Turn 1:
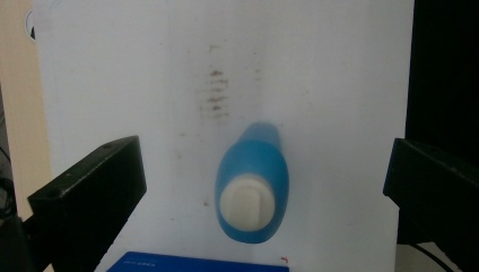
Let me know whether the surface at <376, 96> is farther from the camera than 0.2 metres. yes
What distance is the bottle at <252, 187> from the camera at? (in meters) ~0.140 metres
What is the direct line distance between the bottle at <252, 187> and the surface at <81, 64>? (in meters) ~0.337 metres
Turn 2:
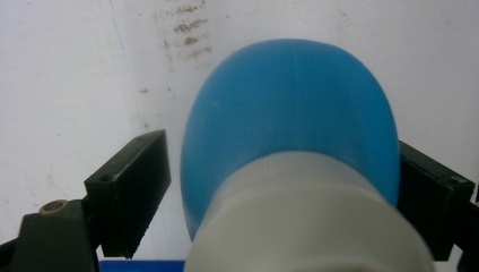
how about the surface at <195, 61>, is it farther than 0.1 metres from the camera yes
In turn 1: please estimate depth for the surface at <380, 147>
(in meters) ~0.307 metres
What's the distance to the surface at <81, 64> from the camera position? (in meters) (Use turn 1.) ~0.346 metres
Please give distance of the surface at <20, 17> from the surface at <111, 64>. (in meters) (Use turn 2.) ~0.085 metres
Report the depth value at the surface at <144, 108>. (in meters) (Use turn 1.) ~0.341 metres
